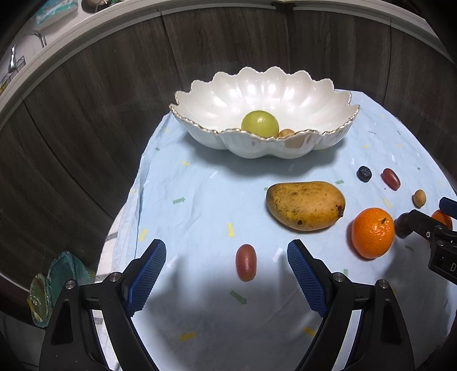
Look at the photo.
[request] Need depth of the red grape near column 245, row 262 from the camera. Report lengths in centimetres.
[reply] ~13.1 centimetres
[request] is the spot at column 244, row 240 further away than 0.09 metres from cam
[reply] yes
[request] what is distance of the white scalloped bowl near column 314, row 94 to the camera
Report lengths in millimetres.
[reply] ~265 millimetres
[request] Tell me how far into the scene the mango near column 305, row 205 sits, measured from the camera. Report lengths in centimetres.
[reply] ~13.4 centimetres
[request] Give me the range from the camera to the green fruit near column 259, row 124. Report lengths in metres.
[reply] ~0.191 metres
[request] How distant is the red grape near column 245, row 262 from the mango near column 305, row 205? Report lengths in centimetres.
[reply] ~6.7 centimetres
